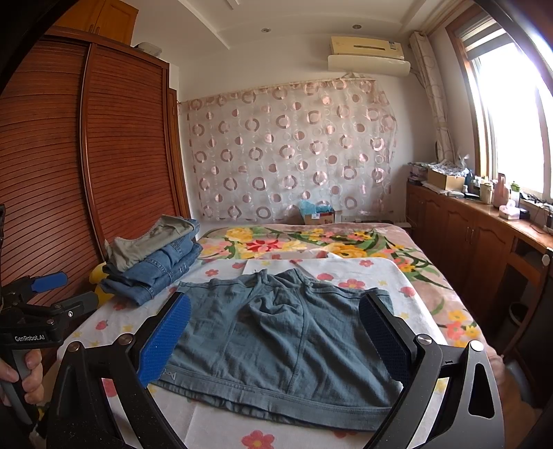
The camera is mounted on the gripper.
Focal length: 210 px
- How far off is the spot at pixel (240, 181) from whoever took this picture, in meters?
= 2.17
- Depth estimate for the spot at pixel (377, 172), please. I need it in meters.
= 1.91
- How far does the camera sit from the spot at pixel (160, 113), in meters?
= 1.11
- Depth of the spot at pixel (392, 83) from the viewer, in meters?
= 1.56
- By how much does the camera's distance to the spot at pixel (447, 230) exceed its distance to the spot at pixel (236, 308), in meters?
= 1.02
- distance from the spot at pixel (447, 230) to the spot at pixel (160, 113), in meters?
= 2.24
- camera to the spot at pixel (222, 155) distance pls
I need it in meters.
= 2.11
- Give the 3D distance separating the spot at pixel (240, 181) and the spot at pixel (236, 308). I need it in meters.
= 2.04
